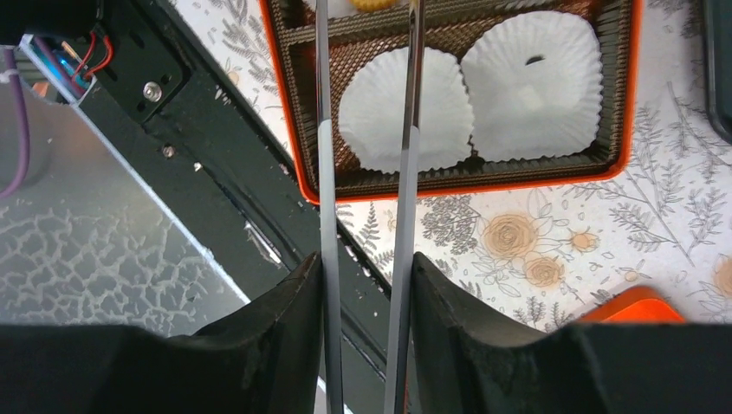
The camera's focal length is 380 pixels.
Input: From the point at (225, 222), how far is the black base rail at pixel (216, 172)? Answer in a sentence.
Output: Taking depth into account, the point at (225, 222) and the black base rail at pixel (216, 172) are 46 mm apart.
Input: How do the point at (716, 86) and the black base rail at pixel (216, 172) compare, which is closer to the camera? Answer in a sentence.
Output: Checking the point at (716, 86) against the black base rail at pixel (216, 172), the one with less depth is the point at (716, 86).
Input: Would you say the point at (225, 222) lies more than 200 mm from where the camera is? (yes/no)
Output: yes
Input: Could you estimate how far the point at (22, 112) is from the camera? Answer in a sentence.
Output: The estimated depth of the point at (22, 112) from the camera is 345 mm.
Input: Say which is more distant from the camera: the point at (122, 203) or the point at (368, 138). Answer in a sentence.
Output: Of the point at (122, 203) and the point at (368, 138), the camera is farther from the point at (122, 203).
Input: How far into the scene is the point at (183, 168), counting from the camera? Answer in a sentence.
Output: The point at (183, 168) is at a depth of 330 mm.
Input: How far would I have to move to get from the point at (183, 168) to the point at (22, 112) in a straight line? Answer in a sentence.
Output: Going straight from the point at (183, 168) to the point at (22, 112) covers 163 mm.
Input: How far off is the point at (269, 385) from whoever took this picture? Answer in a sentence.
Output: The depth at the point at (269, 385) is 64 mm.
